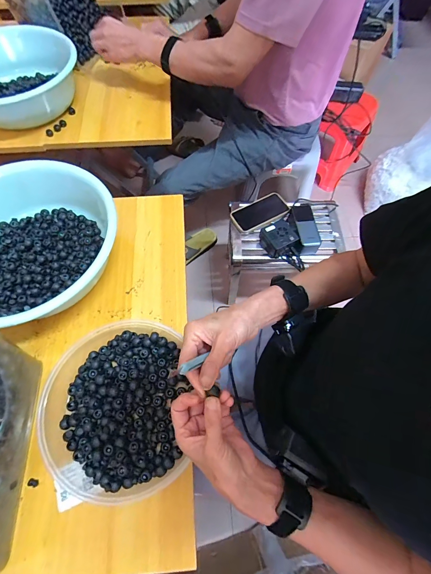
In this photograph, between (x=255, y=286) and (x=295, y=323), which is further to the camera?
(x=255, y=286)

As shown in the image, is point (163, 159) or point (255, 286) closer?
point (255, 286)

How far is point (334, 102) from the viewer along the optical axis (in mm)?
1086

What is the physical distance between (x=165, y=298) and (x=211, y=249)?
655 millimetres

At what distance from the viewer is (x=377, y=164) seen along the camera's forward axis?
1.162m

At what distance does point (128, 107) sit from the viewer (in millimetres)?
687

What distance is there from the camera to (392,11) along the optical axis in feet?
5.123

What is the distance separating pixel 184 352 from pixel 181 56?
663 mm

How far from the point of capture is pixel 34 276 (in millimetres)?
478

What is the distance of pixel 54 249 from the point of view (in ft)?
1.669

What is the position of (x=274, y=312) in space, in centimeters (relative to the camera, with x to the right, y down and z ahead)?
(7.5, 3.3, 35.4)

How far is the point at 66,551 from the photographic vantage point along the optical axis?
13.97 inches

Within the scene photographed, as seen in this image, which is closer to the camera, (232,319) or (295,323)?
(232,319)

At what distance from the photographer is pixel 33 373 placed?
41.7cm

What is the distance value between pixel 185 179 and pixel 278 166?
12.02 inches

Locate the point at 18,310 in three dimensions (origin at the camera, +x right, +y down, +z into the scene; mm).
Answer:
(-322, 38, 453)

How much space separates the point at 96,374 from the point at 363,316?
38.6 centimetres

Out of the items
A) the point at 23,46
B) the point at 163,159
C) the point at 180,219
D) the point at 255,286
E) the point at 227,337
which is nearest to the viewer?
the point at 227,337

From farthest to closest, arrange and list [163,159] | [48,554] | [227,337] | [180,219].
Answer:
[163,159]
[180,219]
[48,554]
[227,337]

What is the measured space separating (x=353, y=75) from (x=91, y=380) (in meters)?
1.766

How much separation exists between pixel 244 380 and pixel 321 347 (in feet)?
0.641

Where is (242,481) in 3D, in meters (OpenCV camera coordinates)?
(0.028, 0.205, 0.291)

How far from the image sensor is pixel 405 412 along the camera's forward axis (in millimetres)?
325
